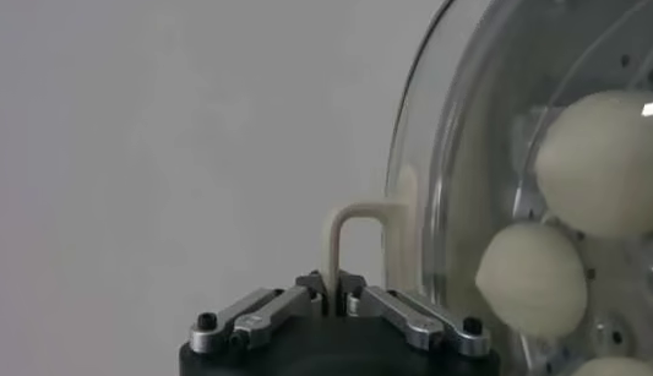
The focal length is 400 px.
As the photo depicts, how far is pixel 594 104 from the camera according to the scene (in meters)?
0.235

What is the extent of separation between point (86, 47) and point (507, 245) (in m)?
0.489

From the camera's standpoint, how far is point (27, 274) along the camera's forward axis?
0.478 m

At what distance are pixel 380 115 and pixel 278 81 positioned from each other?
12.9 centimetres

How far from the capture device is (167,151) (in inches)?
18.94

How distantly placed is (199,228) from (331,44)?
27.2 centimetres

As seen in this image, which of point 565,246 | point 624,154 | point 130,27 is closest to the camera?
point 624,154

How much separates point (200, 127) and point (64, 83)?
166mm

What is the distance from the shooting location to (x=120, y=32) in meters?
0.460

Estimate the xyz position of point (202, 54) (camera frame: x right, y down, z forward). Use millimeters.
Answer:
(-148, -159, 472)

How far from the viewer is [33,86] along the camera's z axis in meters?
0.457

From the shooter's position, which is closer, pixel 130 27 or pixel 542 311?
pixel 542 311

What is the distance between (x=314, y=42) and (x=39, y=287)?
0.447 meters

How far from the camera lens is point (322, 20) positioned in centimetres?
47.2

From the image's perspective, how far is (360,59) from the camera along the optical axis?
1.570 ft

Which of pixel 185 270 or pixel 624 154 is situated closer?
pixel 624 154

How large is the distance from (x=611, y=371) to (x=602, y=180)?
9.2 centimetres

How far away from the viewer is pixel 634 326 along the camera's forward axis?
0.743 feet

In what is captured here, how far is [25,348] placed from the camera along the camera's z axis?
481mm

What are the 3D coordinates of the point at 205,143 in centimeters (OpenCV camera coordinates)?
(-14.7, -5.3, 48.3)

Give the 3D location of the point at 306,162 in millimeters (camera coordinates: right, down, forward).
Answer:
(-24, -31, 489)

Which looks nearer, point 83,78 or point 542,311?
point 542,311

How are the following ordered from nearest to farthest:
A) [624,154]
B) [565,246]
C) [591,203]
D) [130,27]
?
[624,154]
[591,203]
[565,246]
[130,27]
